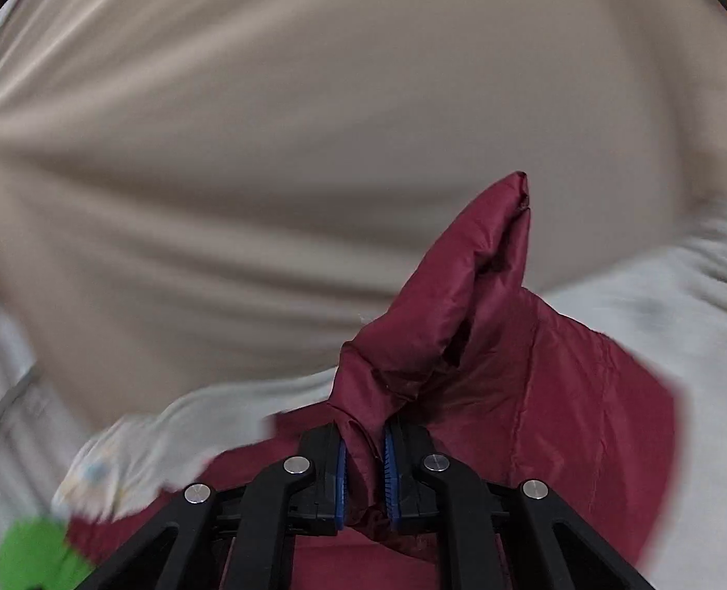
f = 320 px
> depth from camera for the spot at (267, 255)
Approximately 0.379m.
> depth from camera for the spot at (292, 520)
Approximately 0.059m.
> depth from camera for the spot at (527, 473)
Approximately 0.136m.
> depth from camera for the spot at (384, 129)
Approximately 0.285m.
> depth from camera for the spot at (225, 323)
Approximately 0.449m.
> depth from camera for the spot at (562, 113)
Approximately 0.252m.
